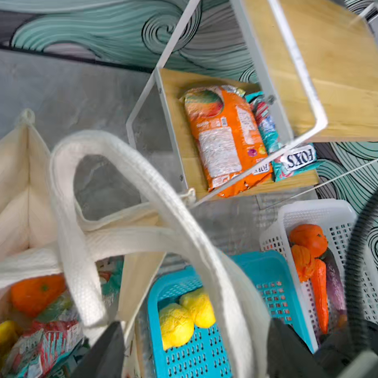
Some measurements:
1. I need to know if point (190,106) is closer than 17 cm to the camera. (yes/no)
no
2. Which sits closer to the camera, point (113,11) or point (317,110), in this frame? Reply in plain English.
Weighing point (113,11) against point (317,110) for camera distance, the nearer is point (317,110).
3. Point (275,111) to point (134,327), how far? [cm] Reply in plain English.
In the real scene, point (275,111) and point (134,327) are separated by 29.0 cm, point to point.
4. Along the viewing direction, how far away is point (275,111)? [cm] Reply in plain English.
The depth of point (275,111) is 22.5 cm.
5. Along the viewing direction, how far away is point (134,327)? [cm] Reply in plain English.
From where the picture was taken, point (134,327) is about 35.4 cm away.
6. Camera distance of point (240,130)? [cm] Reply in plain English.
From the look of it, point (240,130) is 40.5 cm from the camera.
